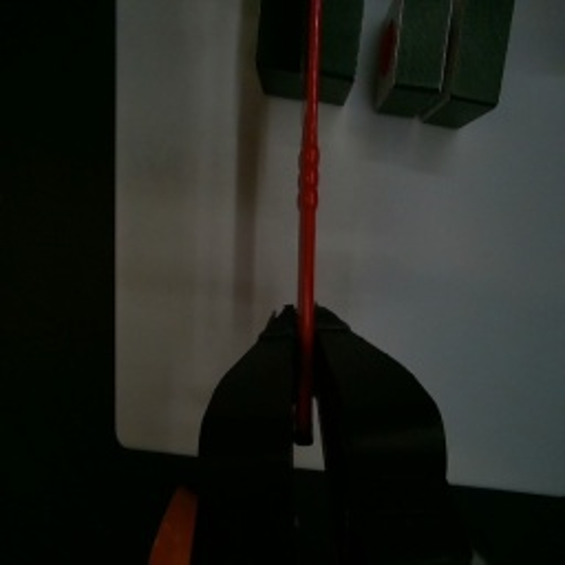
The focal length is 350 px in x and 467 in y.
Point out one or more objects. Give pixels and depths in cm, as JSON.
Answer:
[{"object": "blocks", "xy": [442, 56], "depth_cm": 14.0}, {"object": "handle", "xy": [314, 155], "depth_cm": 11.1}]

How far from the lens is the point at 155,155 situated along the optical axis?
0.185 m

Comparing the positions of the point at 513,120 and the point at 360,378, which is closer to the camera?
the point at 360,378

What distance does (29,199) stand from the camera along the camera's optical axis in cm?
19.0

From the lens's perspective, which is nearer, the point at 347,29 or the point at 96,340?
the point at 347,29

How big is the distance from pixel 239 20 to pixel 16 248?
0.512 ft

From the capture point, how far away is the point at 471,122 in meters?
0.179

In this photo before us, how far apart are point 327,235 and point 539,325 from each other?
0.405ft

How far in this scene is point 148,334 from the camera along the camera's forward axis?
194 millimetres

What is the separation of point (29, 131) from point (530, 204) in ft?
0.895

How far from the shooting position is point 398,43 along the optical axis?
0.141 meters

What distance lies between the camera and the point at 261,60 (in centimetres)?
14.6

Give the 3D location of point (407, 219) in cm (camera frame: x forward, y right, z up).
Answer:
(18.5, 6.6, 2.6)

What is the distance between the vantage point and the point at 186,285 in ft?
0.625

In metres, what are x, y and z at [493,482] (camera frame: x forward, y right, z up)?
(0.199, 0.121, -0.087)

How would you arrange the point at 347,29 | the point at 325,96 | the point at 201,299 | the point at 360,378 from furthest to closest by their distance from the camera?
the point at 201,299 > the point at 325,96 > the point at 347,29 > the point at 360,378

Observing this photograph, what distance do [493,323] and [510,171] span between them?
62 mm

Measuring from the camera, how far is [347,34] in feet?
0.461
